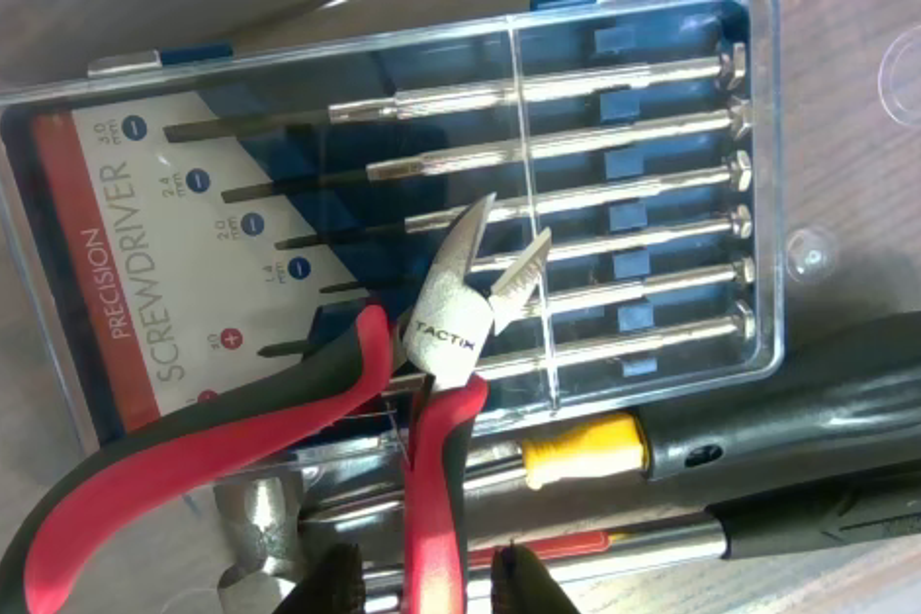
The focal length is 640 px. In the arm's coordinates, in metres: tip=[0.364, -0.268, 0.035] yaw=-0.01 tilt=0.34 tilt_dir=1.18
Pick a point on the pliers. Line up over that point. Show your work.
Pliers: pixel (186, 450)
Where the gripper would land: (418, 552)
Error right in the image ~ -0.037 m
Error up in the image ~ 0.018 m
Image right, in the arm's axes = (cos(yaw), sin(yaw)) = (cos(-0.01), sin(-0.01)) = (1.000, -0.010)
Image up, in the arm's axes = (-sin(yaw), cos(yaw)) = (0.010, 1.000)
Move = error right * image right + error up * image up = -0.037 * (1.000, -0.010) + 0.018 * (0.010, 1.000) = (-0.037, 0.018) m
New position = tip + move = (0.364, -0.268) + (-0.037, 0.018) = (0.327, -0.250) m
Length of the move = sqrt((-0.037)**2 + 0.018**2) = 0.041 m
Lined up to begin with (within 0.02 m)? 0.041 >= 0.02, so no
